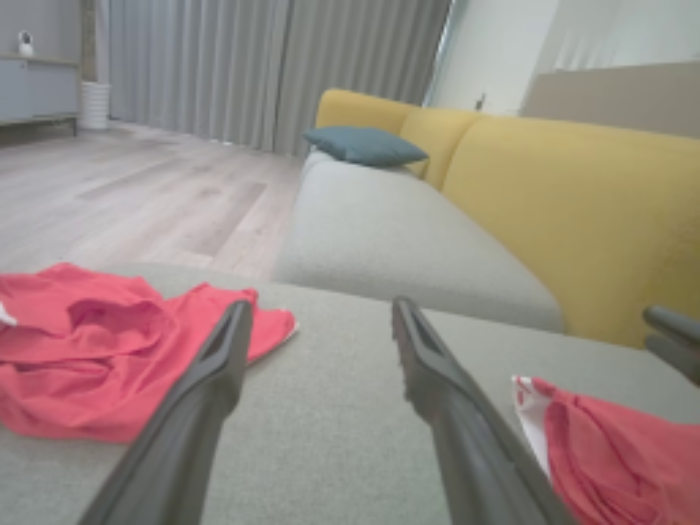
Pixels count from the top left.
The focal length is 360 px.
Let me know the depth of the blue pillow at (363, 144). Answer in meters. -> 1.68 m
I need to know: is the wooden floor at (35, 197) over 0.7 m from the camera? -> yes
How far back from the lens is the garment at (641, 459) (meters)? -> 0.23 m
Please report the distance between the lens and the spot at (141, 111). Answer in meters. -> 3.41 m
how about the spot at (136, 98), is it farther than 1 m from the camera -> yes
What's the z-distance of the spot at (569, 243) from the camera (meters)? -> 0.80 m
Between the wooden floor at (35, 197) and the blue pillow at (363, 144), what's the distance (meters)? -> 1.43 m
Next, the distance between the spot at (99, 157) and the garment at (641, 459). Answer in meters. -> 2.68 m
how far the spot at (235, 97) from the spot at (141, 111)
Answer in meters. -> 0.98 m
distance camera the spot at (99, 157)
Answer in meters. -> 2.10 m
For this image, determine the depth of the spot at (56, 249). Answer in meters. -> 1.06 m
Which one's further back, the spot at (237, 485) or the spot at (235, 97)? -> the spot at (235, 97)
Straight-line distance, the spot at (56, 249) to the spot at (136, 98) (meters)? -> 3.01 m
